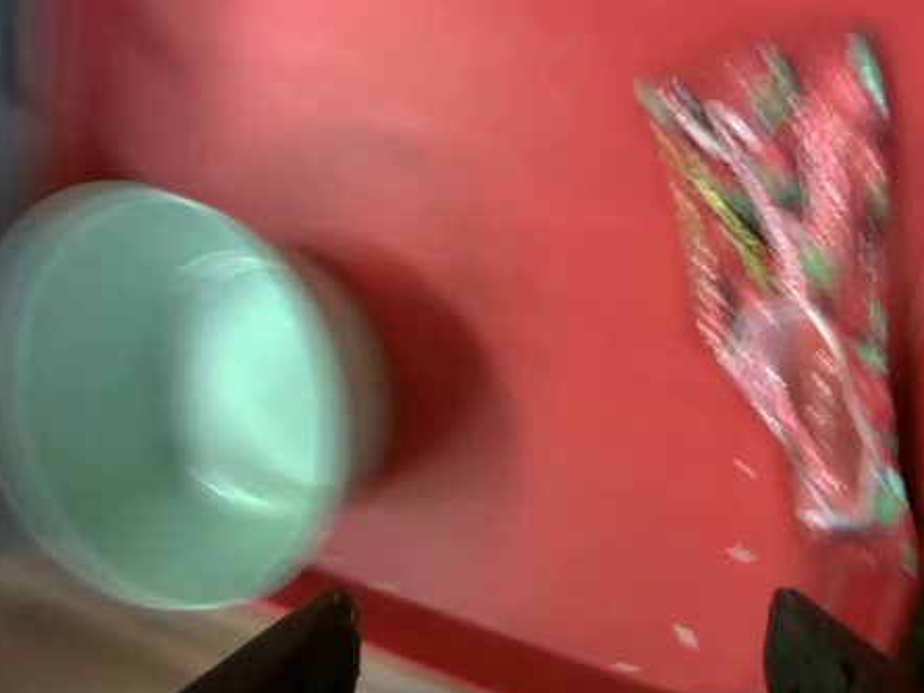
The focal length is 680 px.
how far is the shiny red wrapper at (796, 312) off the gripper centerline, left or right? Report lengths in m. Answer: right by 0.062
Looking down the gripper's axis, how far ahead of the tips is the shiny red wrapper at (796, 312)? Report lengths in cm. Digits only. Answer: 9.7
